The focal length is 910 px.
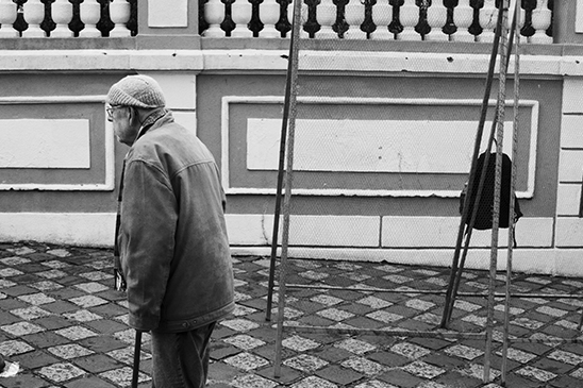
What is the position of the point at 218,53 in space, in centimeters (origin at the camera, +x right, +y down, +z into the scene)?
(-67, -128, 831)

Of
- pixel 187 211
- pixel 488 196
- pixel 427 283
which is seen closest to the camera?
pixel 187 211

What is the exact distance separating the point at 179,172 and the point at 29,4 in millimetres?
5228

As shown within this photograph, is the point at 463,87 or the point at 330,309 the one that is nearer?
the point at 330,309

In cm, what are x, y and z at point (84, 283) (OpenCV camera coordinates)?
(-170, 73, 737)

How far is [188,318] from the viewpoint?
3794 mm

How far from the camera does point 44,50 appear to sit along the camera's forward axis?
834cm

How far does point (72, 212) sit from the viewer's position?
336 inches

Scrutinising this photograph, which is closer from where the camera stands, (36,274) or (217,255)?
(217,255)

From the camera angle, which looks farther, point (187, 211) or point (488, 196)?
point (488, 196)

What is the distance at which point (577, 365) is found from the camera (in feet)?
20.1

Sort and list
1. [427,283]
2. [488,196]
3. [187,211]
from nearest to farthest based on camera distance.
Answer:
[187,211] → [488,196] → [427,283]

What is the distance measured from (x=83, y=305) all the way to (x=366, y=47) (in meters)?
3.53

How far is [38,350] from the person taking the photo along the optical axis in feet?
18.9

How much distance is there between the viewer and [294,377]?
5.54 metres

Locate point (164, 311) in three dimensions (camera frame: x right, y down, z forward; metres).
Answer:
(-0.54, 0.50, 3.80)

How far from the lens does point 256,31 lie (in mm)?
8822

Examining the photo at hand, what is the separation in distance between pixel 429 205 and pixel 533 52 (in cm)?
172

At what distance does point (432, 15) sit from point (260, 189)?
225 centimetres

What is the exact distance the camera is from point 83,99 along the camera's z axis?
8.39m

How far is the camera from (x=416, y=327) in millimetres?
6760

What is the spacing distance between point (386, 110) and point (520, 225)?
1688 millimetres

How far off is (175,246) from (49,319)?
9.76ft
